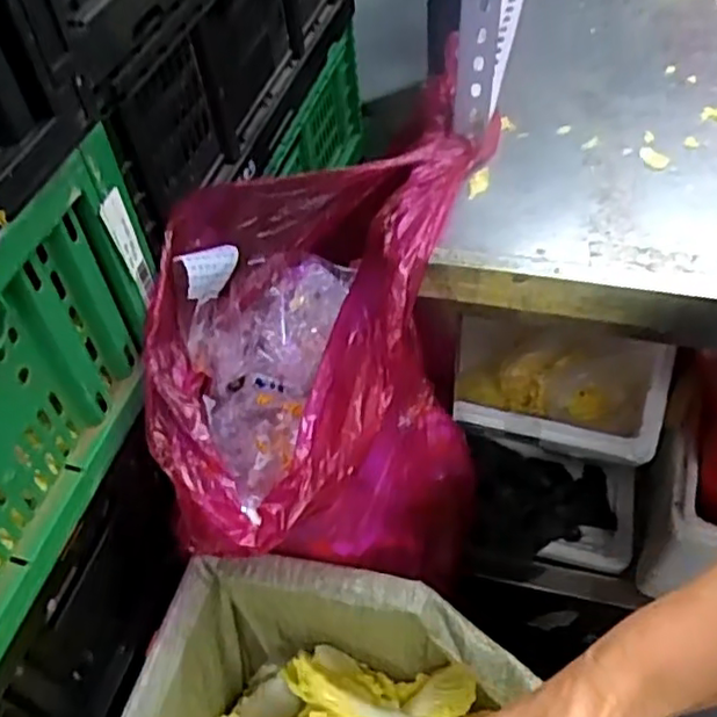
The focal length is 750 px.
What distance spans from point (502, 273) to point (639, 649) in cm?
31.8

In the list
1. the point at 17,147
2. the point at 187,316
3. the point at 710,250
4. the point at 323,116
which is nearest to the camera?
the point at 17,147

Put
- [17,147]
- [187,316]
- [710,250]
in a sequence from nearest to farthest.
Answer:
[17,147]
[710,250]
[187,316]

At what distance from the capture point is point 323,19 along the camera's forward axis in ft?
2.98

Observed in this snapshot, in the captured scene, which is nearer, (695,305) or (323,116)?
(695,305)

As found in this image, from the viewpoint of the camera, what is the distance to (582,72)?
2.505 ft

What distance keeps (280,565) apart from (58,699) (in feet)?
0.68

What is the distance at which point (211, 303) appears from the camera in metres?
0.66

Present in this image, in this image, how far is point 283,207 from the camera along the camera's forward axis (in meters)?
0.67

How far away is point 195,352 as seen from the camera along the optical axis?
0.67m

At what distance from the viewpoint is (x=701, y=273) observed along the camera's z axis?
57.8 cm

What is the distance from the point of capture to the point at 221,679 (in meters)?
0.77

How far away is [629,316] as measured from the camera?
561 millimetres

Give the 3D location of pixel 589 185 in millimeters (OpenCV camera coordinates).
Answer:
(204, -153, 657)

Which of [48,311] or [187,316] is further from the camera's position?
[187,316]

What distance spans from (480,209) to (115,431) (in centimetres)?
35.6

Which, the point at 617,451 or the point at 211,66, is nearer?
the point at 211,66

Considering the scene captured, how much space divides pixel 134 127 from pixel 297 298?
0.22 metres

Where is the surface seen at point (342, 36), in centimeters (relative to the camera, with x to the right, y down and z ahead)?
(-2.1, -42.2, 97.7)

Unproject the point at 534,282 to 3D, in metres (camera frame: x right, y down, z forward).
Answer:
(0.134, -0.058, 0.567)

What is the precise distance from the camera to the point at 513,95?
0.73m

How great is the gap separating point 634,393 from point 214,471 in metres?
0.56

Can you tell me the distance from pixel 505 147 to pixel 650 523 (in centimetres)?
59.0
